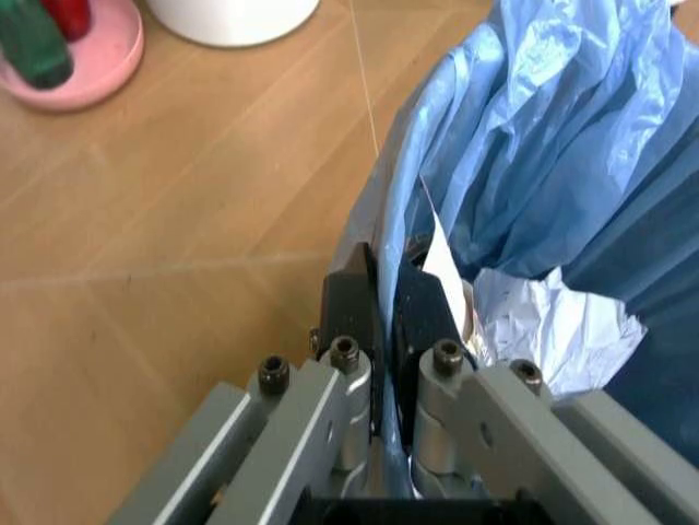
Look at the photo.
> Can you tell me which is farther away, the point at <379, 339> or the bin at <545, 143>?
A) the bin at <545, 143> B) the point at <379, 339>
A) the bin at <545, 143>
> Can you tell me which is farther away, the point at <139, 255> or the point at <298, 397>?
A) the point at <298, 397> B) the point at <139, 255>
B) the point at <139, 255>
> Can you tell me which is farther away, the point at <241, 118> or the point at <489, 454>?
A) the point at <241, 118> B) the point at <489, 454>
A) the point at <241, 118>
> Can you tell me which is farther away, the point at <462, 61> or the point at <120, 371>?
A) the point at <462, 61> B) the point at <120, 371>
B) the point at <120, 371>
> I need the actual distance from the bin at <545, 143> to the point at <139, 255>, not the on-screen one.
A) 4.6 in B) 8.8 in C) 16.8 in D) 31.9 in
C) 16.8 in
